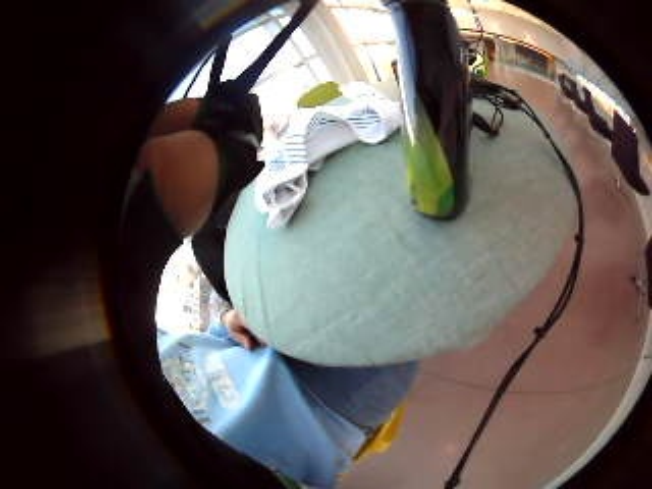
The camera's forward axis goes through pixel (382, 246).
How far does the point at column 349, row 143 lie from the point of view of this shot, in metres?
Depth: 0.241 metres.
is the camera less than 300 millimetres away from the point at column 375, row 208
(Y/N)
Y
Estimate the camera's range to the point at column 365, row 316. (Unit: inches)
Somewhere near 6.2 inches.
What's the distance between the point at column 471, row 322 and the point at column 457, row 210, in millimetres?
approx 103 millimetres
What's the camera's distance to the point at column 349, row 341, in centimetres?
The depth is 15.6 centimetres.
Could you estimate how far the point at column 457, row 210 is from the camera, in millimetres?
It's roughly 148 millimetres from the lens.
